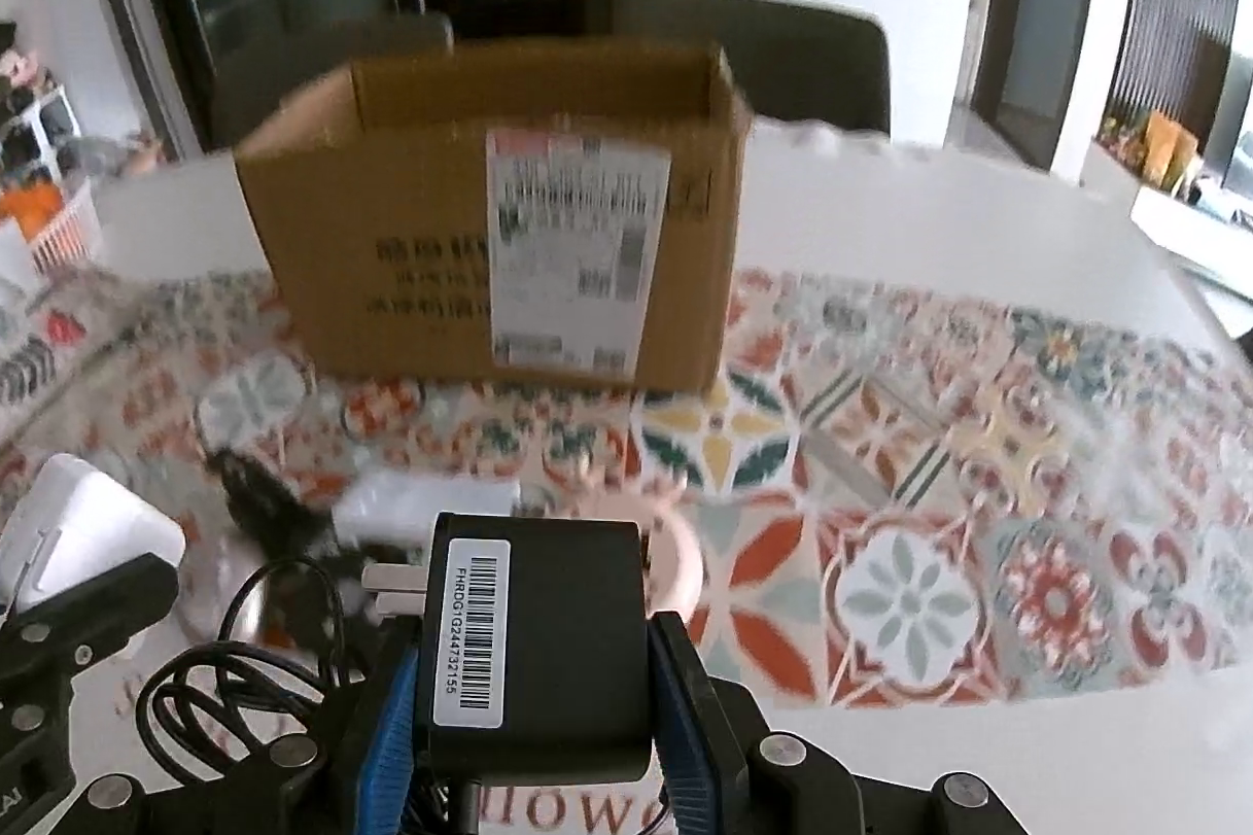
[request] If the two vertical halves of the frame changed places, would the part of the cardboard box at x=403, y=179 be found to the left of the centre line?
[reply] no
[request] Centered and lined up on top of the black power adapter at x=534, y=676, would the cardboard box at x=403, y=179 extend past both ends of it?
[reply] yes
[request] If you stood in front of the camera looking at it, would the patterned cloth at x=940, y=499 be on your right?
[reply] no
